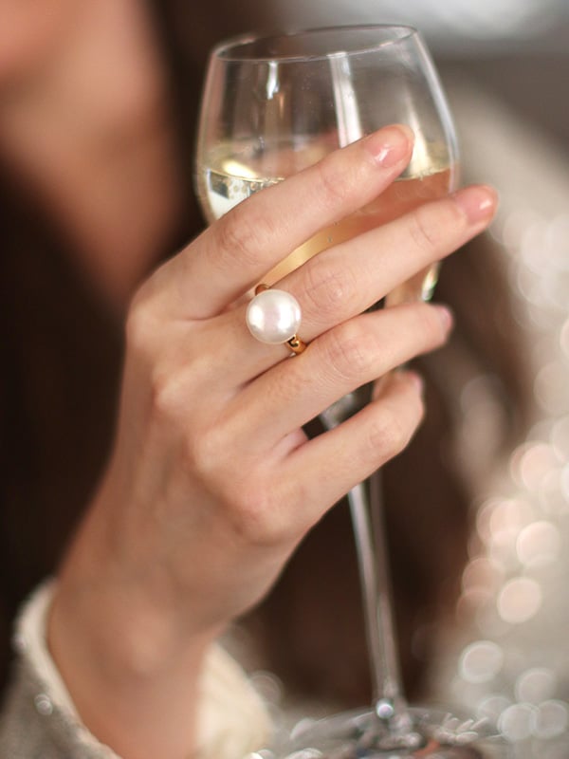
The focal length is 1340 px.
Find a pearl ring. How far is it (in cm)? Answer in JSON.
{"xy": [275, 318], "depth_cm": 32.4}
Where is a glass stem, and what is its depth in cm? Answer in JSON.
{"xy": [378, 603], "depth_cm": 40.8}
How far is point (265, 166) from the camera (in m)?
0.358
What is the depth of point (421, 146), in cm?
35.3
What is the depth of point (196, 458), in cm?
36.3
